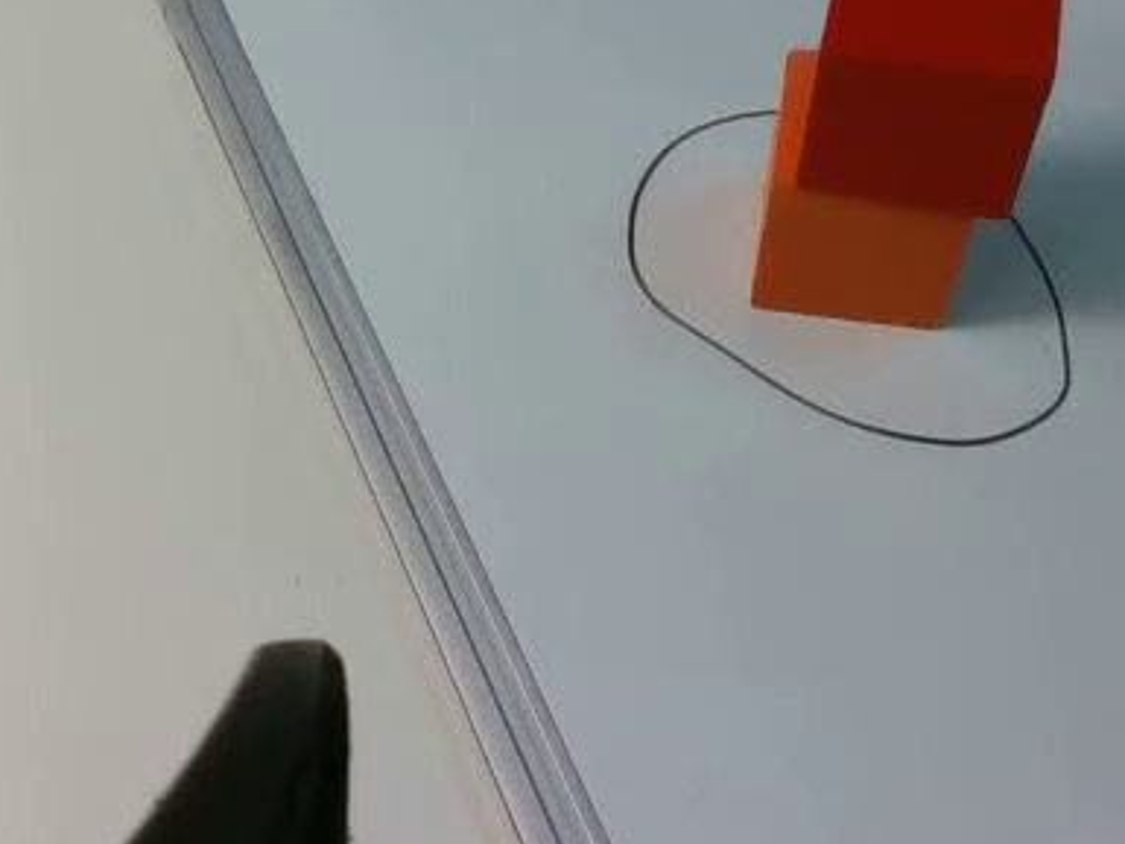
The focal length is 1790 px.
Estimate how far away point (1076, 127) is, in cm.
51.6
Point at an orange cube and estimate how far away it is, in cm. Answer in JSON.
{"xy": [863, 261], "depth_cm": 45.2}
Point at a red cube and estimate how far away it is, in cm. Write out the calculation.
Position in the image: (939, 45)
Opposite edges: (822, 42), (1050, 78)
Size in pixels = sqrt((1050 - 822)^2 + (78 - 42)^2) = 231 px
Real size ≈ 4.9 cm
Depth = focal length * real size / size in pixels = 1790 * 4.9 / 231 = 38.0 cm
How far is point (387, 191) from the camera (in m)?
0.513
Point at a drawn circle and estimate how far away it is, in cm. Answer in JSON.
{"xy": [635, 211], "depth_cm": 50.2}
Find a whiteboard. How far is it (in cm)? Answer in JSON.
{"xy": [790, 664], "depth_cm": 41.1}
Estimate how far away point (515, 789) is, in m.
0.396
